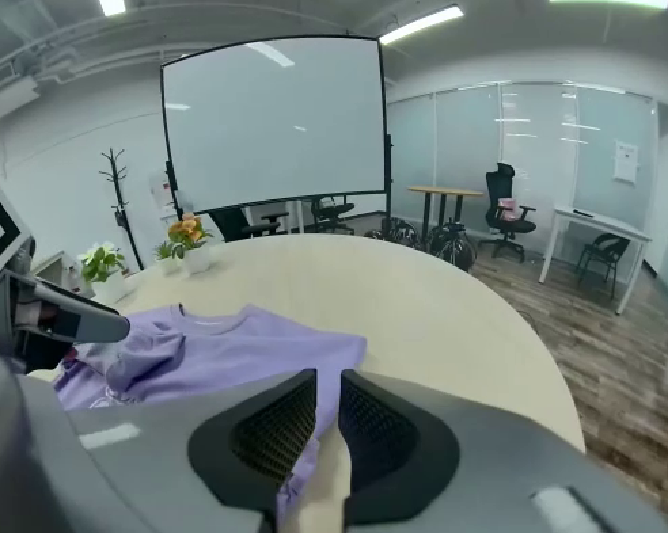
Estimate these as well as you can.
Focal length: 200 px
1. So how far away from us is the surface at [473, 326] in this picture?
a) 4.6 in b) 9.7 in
b
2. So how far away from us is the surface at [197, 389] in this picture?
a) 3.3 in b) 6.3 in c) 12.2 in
b
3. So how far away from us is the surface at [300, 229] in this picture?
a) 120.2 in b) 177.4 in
a
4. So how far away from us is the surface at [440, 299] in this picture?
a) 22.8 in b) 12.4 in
b
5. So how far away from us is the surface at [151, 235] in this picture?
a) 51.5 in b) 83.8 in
b
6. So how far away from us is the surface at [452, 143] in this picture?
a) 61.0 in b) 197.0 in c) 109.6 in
c
